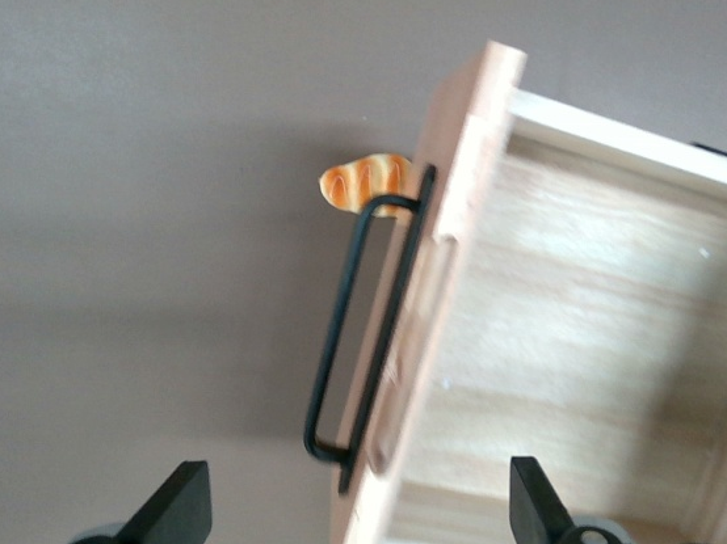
In image terms, is the orange-striped bread roll located at 352,184 left of the end effector?

yep

Tell me how far the end effector's fingertips are from the handle located at 328,452. Answer in cm. Digits only.

16.3

Forward gap along the gripper's axis between gripper tips and the orange-striped bread roll located at 352,184 in cm? Digits only.

35.4

